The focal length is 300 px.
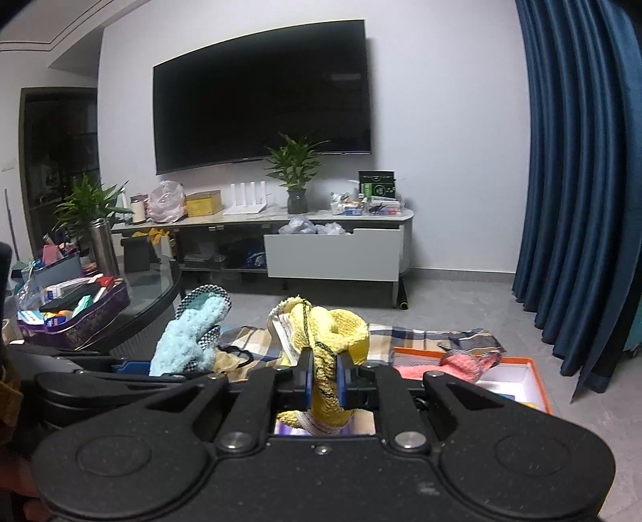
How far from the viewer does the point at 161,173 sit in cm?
169.5

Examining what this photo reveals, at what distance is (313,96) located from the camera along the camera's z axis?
1.381m

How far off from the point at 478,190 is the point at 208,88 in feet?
5.616

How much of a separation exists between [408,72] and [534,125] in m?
0.736

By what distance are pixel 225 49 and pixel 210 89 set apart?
275mm

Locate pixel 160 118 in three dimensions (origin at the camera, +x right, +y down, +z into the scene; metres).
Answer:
(-1.086, -1.085, 1.537)

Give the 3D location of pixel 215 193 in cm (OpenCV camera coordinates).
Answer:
(-65.5, -53.3, 165.7)

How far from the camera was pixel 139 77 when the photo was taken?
1.483 m

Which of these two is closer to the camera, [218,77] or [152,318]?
[152,318]

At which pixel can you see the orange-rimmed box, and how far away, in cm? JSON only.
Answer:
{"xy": [538, 382], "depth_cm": 33.2}

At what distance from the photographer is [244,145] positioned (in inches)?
60.93

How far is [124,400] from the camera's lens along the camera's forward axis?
99 millimetres

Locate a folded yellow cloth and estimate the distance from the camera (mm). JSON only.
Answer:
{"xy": [321, 337], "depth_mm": 135}

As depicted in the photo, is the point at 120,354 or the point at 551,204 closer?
the point at 120,354

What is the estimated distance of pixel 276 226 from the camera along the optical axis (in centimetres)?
140.2

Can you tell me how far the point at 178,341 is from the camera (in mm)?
200

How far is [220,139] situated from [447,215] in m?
1.406

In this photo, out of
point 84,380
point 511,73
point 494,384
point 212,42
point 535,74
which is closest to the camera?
point 84,380

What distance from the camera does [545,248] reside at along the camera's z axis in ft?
3.748
